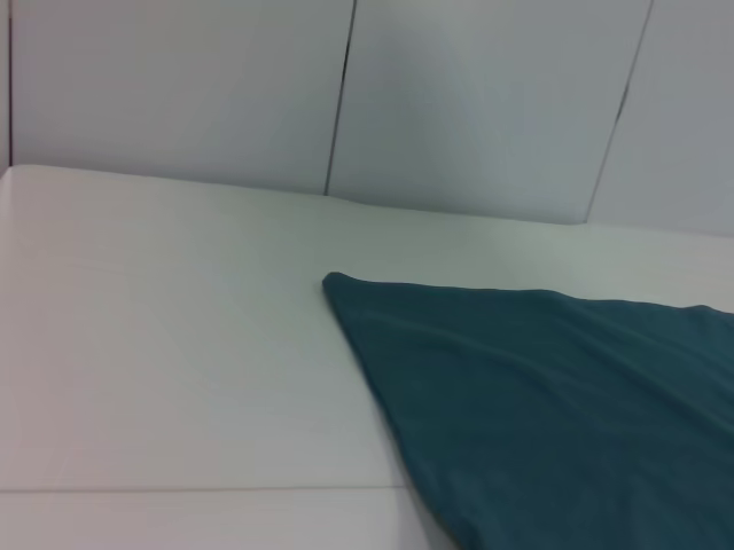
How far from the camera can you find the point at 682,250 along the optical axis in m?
0.984

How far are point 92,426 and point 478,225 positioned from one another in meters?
0.630

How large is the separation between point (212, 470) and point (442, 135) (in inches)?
25.73

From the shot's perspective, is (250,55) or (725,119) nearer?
(250,55)

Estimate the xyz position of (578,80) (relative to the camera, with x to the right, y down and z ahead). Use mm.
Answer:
(295, -269, 948)

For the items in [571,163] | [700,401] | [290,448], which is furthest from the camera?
[571,163]

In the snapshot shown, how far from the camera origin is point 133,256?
63.7 cm

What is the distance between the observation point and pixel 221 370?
48.1cm

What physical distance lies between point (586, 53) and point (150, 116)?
56.8 cm

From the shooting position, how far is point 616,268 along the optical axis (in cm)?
85.0

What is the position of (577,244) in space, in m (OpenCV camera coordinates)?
(0.285, -0.046, 0.918)

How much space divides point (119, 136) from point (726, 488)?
71.6cm

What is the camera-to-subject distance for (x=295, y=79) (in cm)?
86.1

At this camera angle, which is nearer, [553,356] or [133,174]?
[553,356]

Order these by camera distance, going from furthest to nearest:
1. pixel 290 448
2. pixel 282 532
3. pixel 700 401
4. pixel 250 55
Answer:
pixel 250 55
pixel 700 401
pixel 290 448
pixel 282 532

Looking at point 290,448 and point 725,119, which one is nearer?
point 290,448

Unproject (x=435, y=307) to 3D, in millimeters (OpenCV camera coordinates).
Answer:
(68, 25, 631)

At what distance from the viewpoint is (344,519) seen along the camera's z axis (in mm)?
365

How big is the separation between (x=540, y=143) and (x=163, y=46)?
1.668ft

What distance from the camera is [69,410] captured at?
0.411 m

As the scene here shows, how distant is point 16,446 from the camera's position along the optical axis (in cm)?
37.6

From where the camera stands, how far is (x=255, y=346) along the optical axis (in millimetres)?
520

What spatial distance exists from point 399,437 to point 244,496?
11.1 cm
